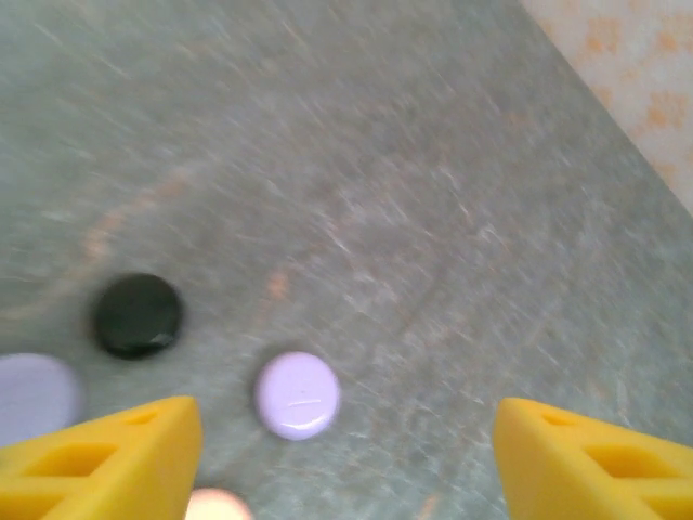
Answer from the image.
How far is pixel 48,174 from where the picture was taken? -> 26.1 cm.
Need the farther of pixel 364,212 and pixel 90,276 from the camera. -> Pixel 364,212.
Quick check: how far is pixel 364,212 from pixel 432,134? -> 13.5 cm.
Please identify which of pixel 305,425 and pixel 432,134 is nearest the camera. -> Pixel 305,425.
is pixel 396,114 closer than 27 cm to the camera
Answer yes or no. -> No.
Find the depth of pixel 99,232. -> 25.8 cm.
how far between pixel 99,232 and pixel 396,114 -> 28.2 cm.
